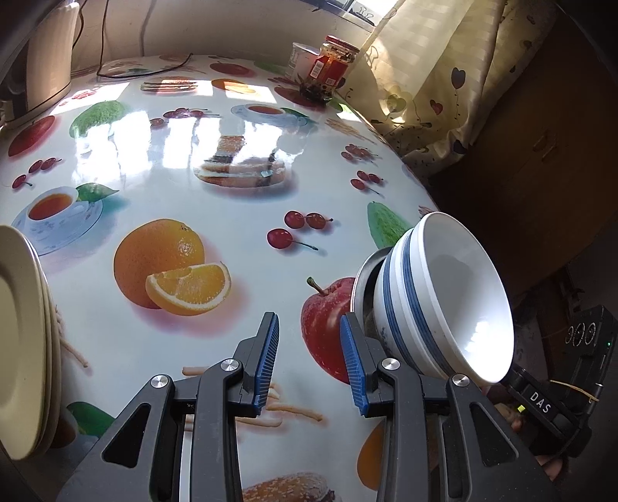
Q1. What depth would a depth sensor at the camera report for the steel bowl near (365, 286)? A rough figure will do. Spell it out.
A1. one hundred forty-two millimetres

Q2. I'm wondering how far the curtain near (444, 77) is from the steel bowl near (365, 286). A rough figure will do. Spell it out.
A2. six hundred ninety-one millimetres

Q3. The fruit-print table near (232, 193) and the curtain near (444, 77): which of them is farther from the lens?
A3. the curtain

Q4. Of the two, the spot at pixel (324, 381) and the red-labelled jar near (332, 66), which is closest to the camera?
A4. the spot at pixel (324, 381)

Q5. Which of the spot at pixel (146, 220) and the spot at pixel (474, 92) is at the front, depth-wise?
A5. the spot at pixel (146, 220)

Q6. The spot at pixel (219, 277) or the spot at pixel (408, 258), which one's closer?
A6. the spot at pixel (408, 258)

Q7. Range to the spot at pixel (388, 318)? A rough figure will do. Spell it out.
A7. one hundred sixteen millimetres

